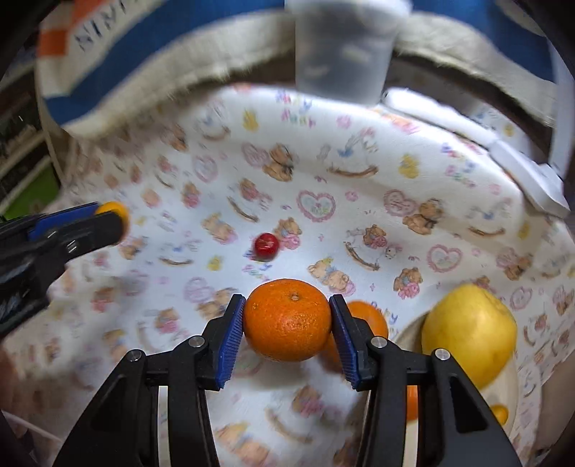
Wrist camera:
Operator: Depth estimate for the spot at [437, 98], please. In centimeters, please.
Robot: 16.6 cm
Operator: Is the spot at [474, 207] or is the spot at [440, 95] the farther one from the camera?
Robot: the spot at [440, 95]
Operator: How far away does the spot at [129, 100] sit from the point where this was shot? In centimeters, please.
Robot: 15.0 cm
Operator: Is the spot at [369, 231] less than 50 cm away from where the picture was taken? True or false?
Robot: true
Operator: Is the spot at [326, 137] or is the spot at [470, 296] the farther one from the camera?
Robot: the spot at [326, 137]
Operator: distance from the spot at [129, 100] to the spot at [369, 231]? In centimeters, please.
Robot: 27.9 cm
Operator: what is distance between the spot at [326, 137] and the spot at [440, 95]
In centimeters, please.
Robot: 17.0 cm
